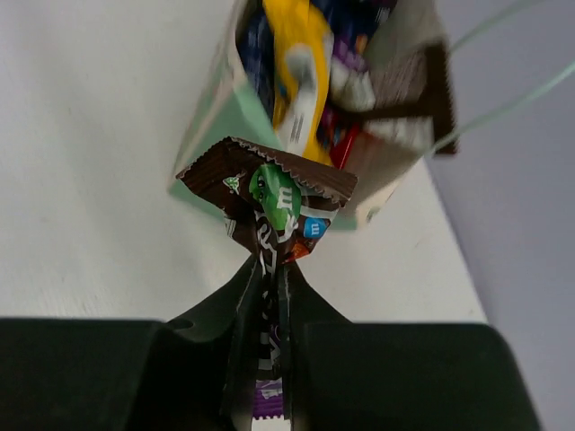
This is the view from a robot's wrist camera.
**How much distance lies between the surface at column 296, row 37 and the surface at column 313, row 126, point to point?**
5.5 cm.

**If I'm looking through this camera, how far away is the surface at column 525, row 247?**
44.4 cm.

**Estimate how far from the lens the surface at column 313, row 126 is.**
21.4 cm.

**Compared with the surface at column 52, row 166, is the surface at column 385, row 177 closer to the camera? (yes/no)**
Yes.

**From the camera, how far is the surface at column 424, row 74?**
19.4 cm.

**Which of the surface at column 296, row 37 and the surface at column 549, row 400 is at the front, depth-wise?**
The surface at column 296, row 37.

